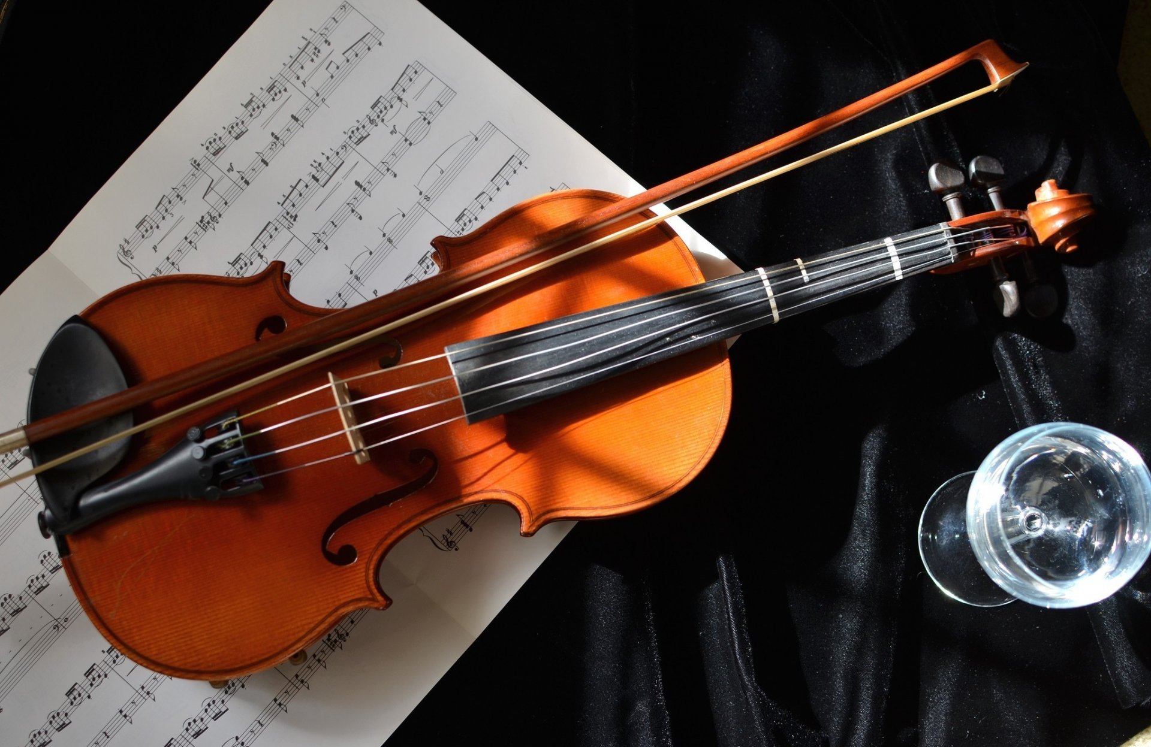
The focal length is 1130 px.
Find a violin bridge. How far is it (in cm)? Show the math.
Pixel: (349, 419)
Edges: (330, 371), (364, 463)
Size in the image = sqrt((364 - 330)^2 + (463 - 371)^2) = 98 px
Physical size ≈ 4.4 cm
Depth = focal length * physical size / size in the image = 1130 * 4.4 / 98 = 50.7 cm
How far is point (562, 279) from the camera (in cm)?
53.6
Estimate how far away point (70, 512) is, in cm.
49.7
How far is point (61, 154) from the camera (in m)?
0.637
